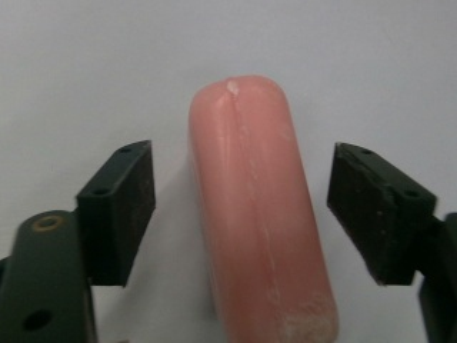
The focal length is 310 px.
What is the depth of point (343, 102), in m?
0.147
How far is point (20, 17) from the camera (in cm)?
13.8
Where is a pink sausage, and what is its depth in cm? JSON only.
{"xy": [276, 307], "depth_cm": 7.5}
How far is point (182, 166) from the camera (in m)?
0.133
